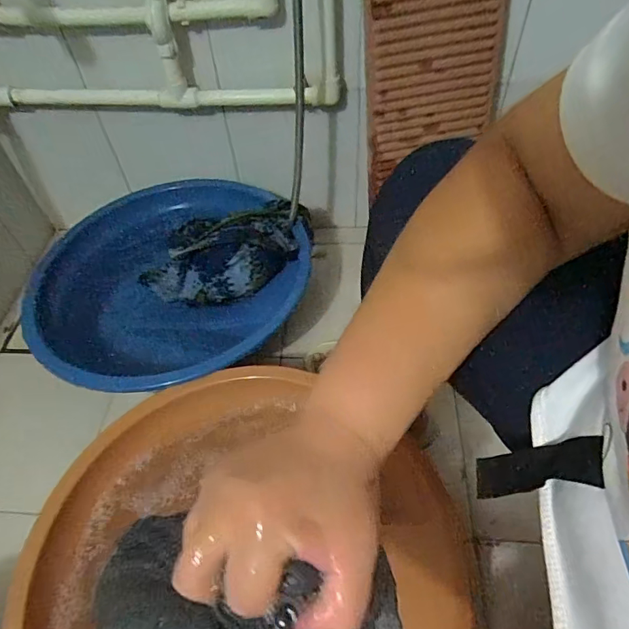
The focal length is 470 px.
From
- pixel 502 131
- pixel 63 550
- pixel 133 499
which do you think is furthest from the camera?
pixel 133 499

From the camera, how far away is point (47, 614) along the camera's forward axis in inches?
20.20

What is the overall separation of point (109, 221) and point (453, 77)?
2.237 ft

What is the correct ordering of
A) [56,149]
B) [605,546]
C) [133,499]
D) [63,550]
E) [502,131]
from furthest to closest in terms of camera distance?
[56,149], [133,499], [63,550], [502,131], [605,546]

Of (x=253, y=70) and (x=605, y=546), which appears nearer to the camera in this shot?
(x=605, y=546)

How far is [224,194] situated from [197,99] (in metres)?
0.196

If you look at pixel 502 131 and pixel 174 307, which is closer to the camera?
pixel 502 131

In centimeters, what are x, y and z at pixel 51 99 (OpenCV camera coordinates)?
(-47.9, -39.3, 84.6)

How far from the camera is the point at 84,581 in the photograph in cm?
54.9

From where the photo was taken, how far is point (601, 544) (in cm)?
24.9

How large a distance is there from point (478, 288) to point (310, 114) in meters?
0.702

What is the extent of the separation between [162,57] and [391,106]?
38.7cm

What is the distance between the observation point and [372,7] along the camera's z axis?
2.175 ft

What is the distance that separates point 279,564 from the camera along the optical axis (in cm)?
19.9

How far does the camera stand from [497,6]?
69.1cm

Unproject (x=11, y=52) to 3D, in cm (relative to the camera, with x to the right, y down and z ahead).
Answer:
(-54.2, -46.8, 82.9)

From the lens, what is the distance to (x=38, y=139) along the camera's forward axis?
3.298 feet

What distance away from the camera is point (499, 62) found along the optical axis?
733mm

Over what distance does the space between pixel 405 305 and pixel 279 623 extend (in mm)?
167

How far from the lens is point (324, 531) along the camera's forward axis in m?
0.204

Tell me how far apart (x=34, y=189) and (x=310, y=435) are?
113.6cm

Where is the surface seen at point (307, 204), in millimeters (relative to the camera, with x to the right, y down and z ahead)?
(-17, -251, 1076)
